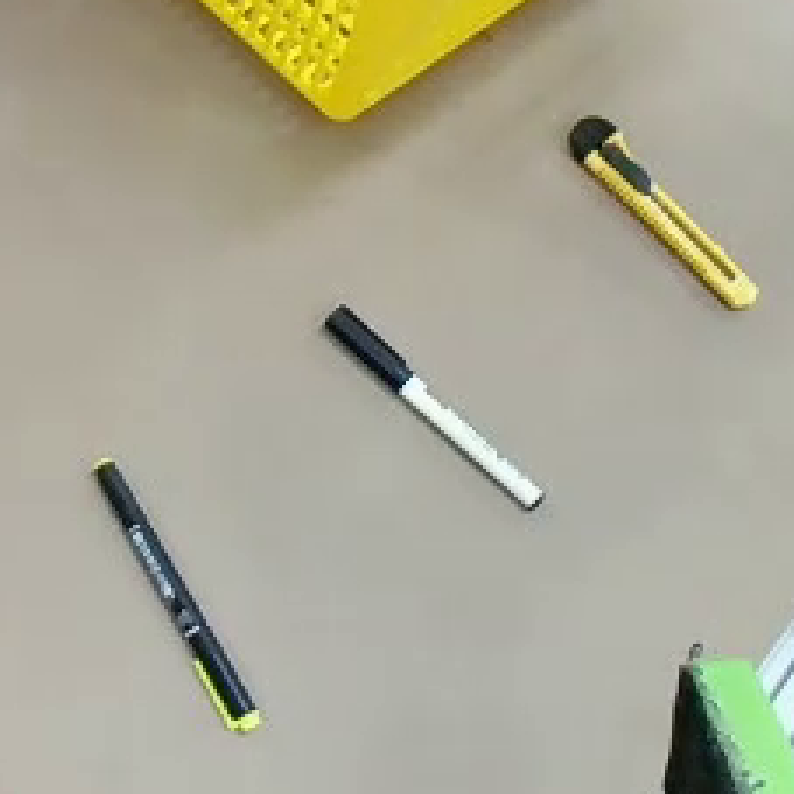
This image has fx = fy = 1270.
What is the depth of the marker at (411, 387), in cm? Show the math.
Physical size ≈ 13.5 cm
Opposite edges: (334, 317), (539, 502)
Apparent size = √((539 - 334)² + (502 - 317)²) = 276 px
Distance = focal length · physical size / apparent size = 1270 · 13.5 / 276 = 62.1 cm
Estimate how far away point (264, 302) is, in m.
0.62
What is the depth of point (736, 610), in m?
0.60
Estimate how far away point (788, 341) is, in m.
0.69
